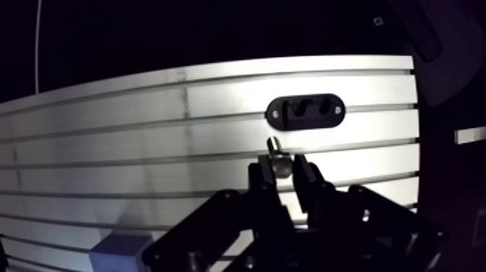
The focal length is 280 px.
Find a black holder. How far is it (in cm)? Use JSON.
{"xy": [305, 112], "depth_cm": 33.2}
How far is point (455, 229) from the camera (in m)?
1.214
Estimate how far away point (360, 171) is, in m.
0.350
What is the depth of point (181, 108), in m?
0.364
